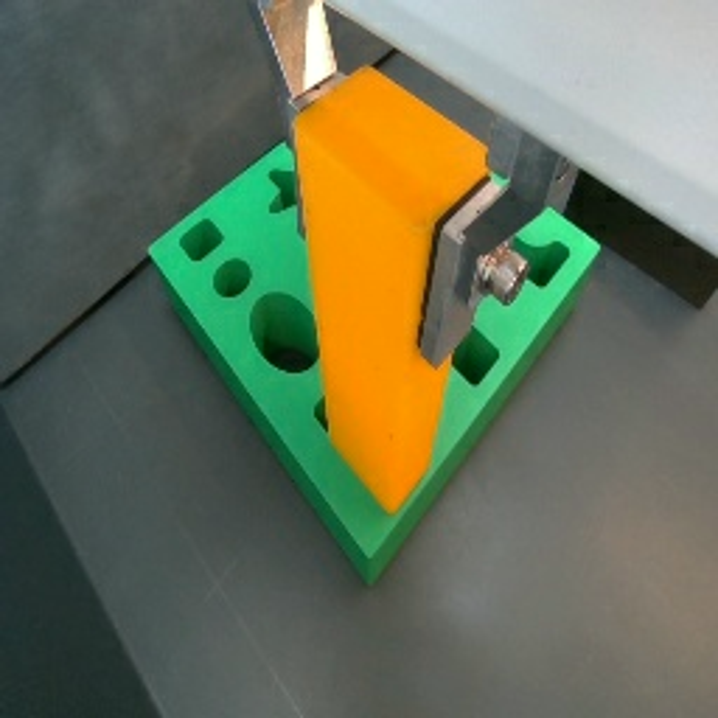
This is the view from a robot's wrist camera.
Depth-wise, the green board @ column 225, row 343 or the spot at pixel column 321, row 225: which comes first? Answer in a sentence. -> Checking the green board @ column 225, row 343 against the spot at pixel column 321, row 225, the one with less depth is the spot at pixel column 321, row 225.
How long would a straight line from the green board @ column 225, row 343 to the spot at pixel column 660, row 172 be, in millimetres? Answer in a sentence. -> The actual distance between the green board @ column 225, row 343 and the spot at pixel column 660, row 172 is close to 250 mm.
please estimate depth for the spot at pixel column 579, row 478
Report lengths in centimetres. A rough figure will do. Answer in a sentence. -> The spot at pixel column 579, row 478 appears at a camera distance of 28 cm.
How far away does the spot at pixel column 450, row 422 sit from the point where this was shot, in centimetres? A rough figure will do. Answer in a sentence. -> The spot at pixel column 450, row 422 is at a depth of 25 cm.
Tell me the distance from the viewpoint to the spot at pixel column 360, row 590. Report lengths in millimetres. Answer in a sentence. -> The z-distance from the camera to the spot at pixel column 360, row 590 is 260 mm.
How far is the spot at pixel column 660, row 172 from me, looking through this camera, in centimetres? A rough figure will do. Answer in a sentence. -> The camera is separated from the spot at pixel column 660, row 172 by 6 cm.
